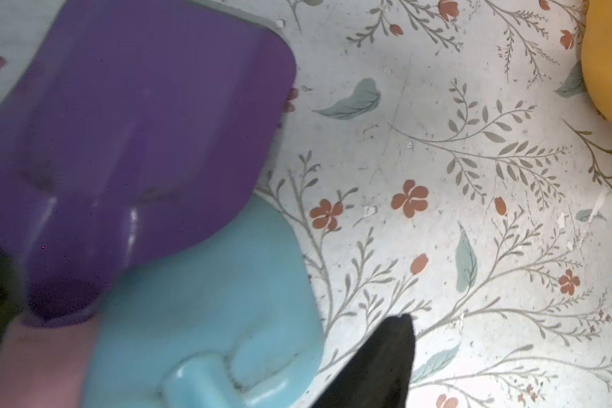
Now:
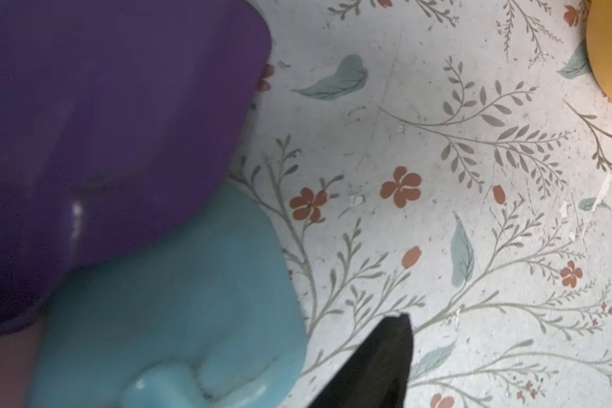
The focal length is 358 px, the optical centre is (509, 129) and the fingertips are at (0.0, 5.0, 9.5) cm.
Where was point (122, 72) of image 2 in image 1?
[171, 97]
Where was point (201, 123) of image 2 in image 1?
[236, 141]
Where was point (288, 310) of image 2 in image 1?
[307, 311]
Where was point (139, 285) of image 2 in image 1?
[180, 284]
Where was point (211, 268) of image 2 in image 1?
[241, 271]
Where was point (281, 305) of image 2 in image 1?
[301, 306]
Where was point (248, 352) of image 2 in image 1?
[273, 348]
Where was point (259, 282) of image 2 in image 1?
[282, 285]
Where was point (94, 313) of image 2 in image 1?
[143, 308]
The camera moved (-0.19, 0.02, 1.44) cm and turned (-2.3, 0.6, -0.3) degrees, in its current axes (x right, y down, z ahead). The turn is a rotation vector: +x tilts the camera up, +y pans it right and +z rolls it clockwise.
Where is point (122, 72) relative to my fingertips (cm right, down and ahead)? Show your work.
Match in image 1: (171, 97)
Lens distortion: small
With the camera's turn undone = (171, 97) rotated by (2.3, -0.6, 0.3) degrees = (162, 80)
Shift in x = 162 − 122 = 40 px
Pixels from centre = 162 − 509 = -347 px
Depth = (focal length × move right − pixels from centre × move ahead) / shift = (358 × (-0.19) − (-347) × 1.44) / 40 = (-68.02 − (-499.68)) / 40 = 431.66 / 40 = 10.8 cm
Right of the camera = (x − centre x) × depth / focal length = (122 − 509) × 10.8 / 358 = -11.7 cm
Down from the camera = (y − centre y) × depth / focal length = (72 − 129) × 10.8 / 358 = -1.7 cm
From the fingertips = (right, down, depth) − fingertips = (-11.7, -1.7, 10.8) − (0.0, 5.0, 9.5) = (-11.7, -6.7, 1.3) cm
Between the fingers? no
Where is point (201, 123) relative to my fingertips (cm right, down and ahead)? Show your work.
Match in image 1: (236, 141)
Lens distortion: small
With the camera's turn undone = (236, 141) rotated by (2.3, -0.6, 0.3) degrees = (230, 125)
Shift in x = 230 − 201 = 29 px
Pixels from centre = 230 − 509 = -279 px
Depth = (focal length × move right − pixels from centre × move ahead) / shift = (358 × (-0.19) − (-279) × 1.44) / 29 = (-68.02 − (-401.76)) / 29 = 333.74 / 29 = 11.5 cm
Right of the camera = (x − centre x) × depth / focal length = (201 − 509) × 11.5 / 358 = -9.9 cm
Down from the camera = (y − centre y) × depth / focal length = (123 − 129) × 11.5 / 358 = -0.2 cm
From the fingertips = (right, down, depth) − fingertips = (-9.9, -0.2, 11.5) − (0.0, 5.0, 9.5) = (-9.9, -5.2, 2.0) cm
Between the fingers? no
